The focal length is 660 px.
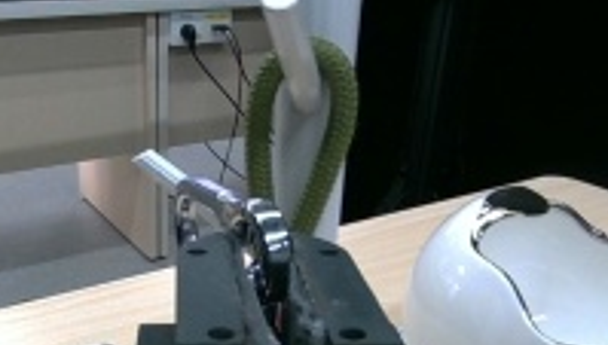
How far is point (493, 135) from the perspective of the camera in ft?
4.866

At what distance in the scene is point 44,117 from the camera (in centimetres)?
151.6

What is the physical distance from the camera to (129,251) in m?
1.875

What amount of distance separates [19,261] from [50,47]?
2.100 ft

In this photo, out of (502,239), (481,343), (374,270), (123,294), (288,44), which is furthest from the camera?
(374,270)

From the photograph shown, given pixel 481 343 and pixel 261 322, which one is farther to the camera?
pixel 481 343

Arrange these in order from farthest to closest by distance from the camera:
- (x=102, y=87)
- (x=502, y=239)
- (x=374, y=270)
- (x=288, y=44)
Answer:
(x=102, y=87) → (x=374, y=270) → (x=502, y=239) → (x=288, y=44)

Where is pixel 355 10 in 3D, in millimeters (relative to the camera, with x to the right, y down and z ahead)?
(12, -41, 177)

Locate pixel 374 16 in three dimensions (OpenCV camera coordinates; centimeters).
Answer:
(14.0, -32.4, 146.8)

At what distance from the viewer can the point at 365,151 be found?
1.566 meters

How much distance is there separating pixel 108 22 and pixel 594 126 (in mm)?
1042

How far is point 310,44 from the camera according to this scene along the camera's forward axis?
0.509 feet

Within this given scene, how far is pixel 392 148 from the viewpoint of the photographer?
1580 millimetres

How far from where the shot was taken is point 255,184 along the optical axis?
18.0 centimetres

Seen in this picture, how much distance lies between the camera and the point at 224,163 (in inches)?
80.79

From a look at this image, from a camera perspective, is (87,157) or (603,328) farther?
(87,157)

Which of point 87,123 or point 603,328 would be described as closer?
point 603,328

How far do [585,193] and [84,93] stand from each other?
1205mm

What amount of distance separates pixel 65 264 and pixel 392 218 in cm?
140.1

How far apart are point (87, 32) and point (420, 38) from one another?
2.450ft

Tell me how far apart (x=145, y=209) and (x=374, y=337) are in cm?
175.7

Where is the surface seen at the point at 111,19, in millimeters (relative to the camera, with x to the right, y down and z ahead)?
(-452, -359, 1543)

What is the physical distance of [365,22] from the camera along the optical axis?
146.7cm
